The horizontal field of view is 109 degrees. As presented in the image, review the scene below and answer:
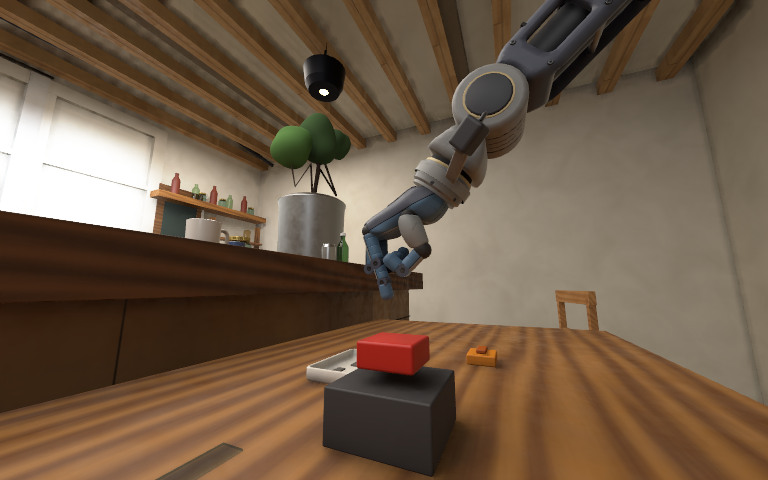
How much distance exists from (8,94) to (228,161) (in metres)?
2.13

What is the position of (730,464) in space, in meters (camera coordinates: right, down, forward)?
(0.275, 0.178, 0.220)

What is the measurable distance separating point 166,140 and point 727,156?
5.87m

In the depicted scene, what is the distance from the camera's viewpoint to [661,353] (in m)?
2.48

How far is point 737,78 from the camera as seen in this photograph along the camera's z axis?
2.21 meters

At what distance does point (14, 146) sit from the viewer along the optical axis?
2430 millimetres

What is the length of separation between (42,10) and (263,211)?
9.778 feet

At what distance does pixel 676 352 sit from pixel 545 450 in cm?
337.8

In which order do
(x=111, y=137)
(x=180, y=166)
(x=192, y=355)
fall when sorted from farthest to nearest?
1. (x=180, y=166)
2. (x=111, y=137)
3. (x=192, y=355)

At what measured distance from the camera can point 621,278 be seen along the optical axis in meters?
2.67

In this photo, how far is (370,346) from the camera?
0.858 feet

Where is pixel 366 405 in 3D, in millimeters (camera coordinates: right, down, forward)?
(-15, 139, 233)

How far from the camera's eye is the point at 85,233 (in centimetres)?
39.8

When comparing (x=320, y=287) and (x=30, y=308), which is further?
(x=320, y=287)

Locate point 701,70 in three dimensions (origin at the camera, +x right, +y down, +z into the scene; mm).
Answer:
(2963, -1582, 2586)

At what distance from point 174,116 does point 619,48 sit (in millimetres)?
4860

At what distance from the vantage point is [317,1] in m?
2.16

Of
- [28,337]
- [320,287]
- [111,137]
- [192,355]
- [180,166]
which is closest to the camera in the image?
[28,337]

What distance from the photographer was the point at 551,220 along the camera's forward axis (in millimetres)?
2986

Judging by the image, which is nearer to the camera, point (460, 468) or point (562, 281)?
point (460, 468)

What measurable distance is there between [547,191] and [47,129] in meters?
5.02

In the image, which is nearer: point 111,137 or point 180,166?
point 111,137

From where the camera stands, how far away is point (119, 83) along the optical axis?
119.35 inches
